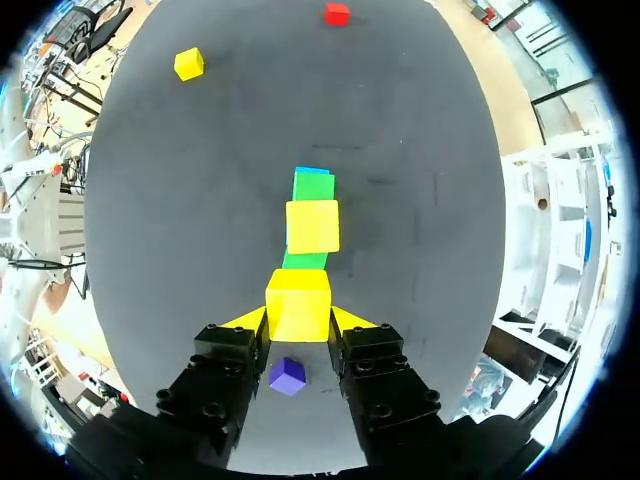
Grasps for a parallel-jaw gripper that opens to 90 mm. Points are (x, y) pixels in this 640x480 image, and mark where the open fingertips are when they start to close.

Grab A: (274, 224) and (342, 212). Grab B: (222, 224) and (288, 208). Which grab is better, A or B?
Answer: A

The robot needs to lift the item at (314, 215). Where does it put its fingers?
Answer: [[273, 227], [344, 226]]

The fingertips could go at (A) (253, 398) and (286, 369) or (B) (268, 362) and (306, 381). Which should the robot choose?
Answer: B

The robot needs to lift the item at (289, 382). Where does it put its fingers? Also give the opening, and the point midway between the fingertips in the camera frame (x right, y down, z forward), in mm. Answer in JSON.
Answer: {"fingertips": [[268, 388], [307, 352]], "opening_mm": 77, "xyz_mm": [-24, 163, 208]}

